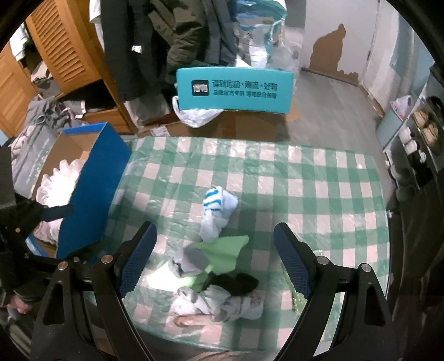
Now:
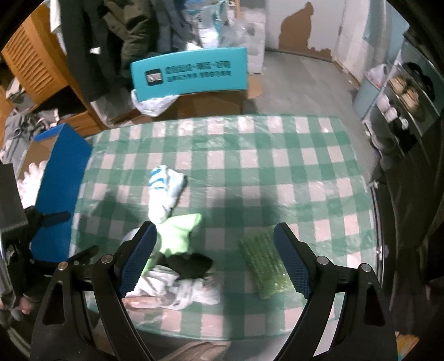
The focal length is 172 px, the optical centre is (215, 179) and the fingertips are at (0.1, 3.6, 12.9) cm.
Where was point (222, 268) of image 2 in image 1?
[265, 288]
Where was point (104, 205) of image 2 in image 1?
[145, 216]
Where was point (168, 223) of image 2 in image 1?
[219, 243]
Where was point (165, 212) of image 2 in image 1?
[218, 233]
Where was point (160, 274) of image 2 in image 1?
[215, 294]
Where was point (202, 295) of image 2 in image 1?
[249, 311]
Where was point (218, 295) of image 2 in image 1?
[261, 312]
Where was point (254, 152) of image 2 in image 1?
[300, 182]
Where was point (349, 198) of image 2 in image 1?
[373, 231]
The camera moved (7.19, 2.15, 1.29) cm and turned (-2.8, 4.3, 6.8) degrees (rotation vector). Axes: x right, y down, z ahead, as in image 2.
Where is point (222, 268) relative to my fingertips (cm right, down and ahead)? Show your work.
Match in image 1: (265, 288)
Lens distortion: too large to triangulate
Depth ≈ 23.6 cm
Right of the camera ≈ 1.2 cm
Down from the camera ≈ 13.5 cm
From the fingertips = (right, down, depth) - fingertips = (1.2, 13.5, 23.6) - (0.1, 3.6, 12.9) = (1.1, 9.9, 10.7) cm
Would closing now pinch that exact spot? no
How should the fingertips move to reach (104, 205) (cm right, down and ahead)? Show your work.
Match in image 1: (145, 216)
Lens distortion: too large to triangulate
Depth ≈ 28.4 cm
Right of the camera ≈ -21.8 cm
Down from the camera ≈ 5.1 cm
From the fingertips = (right, down, depth) - fingertips = (-21.8, 5.1, 28.4) - (0.1, 3.6, 12.9) = (-21.9, 1.5, 15.5) cm
Would closing now pinch that exact spot? no
